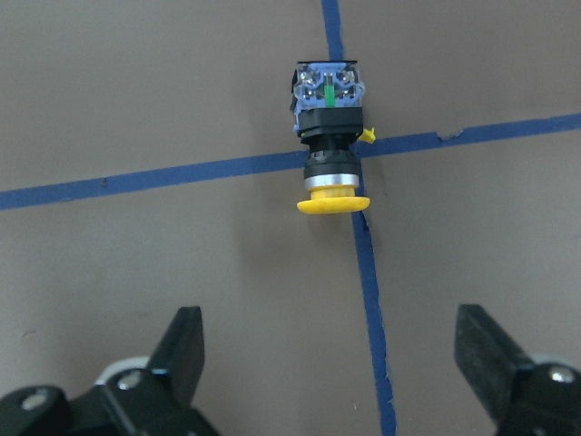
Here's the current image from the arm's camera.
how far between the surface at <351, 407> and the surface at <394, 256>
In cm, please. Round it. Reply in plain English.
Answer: Straight-line distance, the surface at <351, 407> to the surface at <394, 256>: 9 centimeters.
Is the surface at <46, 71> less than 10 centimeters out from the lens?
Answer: No
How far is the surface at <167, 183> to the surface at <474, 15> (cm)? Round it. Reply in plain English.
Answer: Between the surface at <167, 183> and the surface at <474, 15>, the distance is 21 centimeters.
